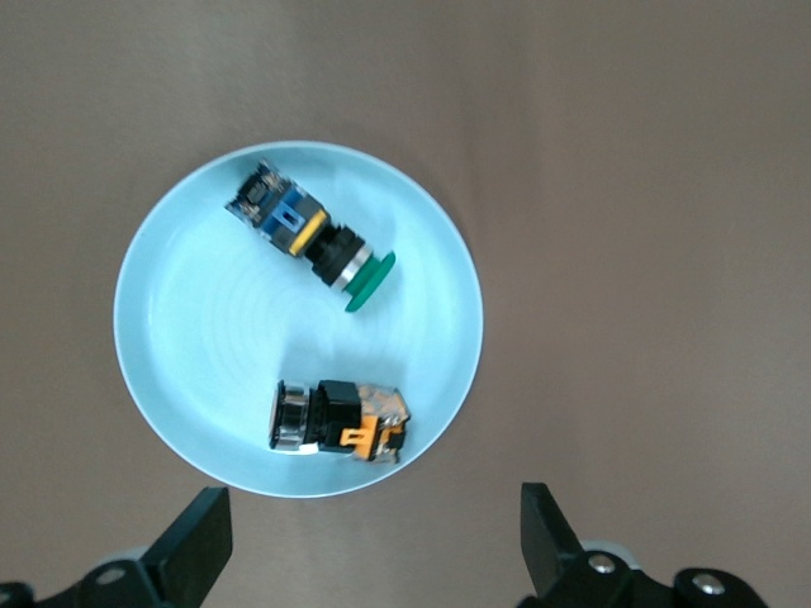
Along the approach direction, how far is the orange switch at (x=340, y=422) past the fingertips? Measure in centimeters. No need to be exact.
8 centimeters
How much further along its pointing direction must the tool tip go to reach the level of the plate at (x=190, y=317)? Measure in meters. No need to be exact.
0.10 meters
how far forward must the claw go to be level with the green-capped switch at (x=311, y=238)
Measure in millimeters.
68 millimeters
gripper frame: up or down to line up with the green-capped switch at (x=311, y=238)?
up
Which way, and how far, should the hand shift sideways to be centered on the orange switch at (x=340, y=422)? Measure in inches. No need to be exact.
1 inch to the left
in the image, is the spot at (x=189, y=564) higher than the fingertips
no
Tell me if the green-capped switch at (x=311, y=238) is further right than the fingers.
no
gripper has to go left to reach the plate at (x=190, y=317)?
yes
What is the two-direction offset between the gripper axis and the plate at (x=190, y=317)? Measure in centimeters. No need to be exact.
11 centimeters left, 5 centimeters up
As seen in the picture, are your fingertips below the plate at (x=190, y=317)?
yes
